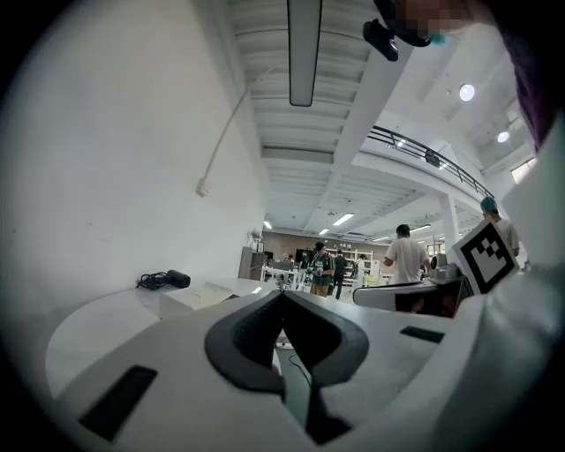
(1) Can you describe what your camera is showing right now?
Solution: I see a large, bright indoor space with white walls, a high white ceiling and an upper level with a railing. Several people are standing in the background, and a white table beside the wall holds a dark item with a cable. My dark gripper fingers are in the foreground.
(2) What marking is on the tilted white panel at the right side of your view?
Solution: It has a black square with a blocky white pattern inside, like a fiducial marker.
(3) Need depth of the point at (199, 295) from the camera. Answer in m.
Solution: 0.38 meters.
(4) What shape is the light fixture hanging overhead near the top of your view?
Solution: A long, narrow rectangle
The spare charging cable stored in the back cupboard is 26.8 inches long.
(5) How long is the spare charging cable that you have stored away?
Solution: 26.8 inches
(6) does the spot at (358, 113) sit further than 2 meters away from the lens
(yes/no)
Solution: no
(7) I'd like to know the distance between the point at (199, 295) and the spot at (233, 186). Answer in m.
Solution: Close to 1.04 meters.
